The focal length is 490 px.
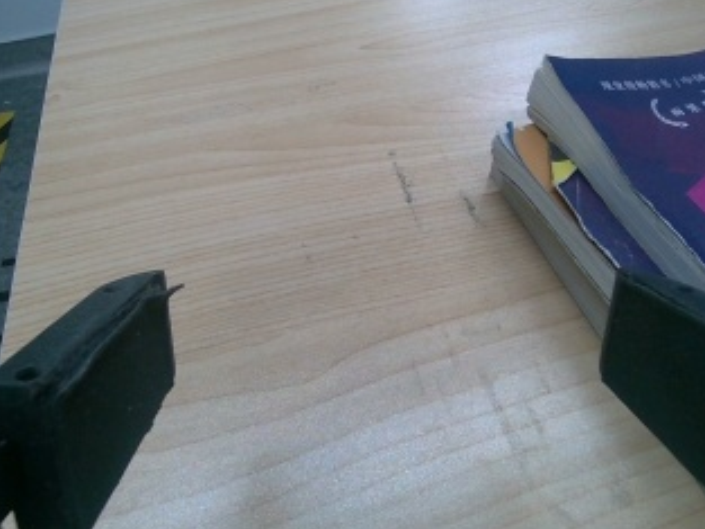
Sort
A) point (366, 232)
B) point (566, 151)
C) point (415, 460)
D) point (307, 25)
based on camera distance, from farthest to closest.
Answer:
point (307, 25) > point (366, 232) > point (566, 151) > point (415, 460)

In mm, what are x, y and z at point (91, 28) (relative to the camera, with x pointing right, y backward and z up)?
(-151, -274, 136)

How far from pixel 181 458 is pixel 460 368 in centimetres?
8.5

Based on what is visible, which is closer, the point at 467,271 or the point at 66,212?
the point at 467,271

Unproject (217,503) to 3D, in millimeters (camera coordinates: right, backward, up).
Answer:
(-36, -129, -64)

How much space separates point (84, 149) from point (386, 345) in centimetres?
16.3

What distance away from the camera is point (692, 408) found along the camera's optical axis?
0.078 metres

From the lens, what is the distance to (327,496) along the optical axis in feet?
0.423

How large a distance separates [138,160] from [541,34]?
207mm

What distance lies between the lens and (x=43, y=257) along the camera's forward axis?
18.0 cm

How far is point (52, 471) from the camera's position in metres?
0.059

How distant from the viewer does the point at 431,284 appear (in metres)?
0.166

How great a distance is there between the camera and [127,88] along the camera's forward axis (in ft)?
0.781

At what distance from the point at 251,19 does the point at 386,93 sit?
4.04 inches

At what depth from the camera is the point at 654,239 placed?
0.440 feet

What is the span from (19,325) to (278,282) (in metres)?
0.090

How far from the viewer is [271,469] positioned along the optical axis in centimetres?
13.3

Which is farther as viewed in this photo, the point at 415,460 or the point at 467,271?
the point at 467,271

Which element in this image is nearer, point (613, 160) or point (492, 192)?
point (613, 160)

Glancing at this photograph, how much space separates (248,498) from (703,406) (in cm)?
10.5

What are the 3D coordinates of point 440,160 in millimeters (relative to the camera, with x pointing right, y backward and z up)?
(36, -201, 42)

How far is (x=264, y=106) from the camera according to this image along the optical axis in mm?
225

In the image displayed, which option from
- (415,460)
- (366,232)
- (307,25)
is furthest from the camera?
(307,25)
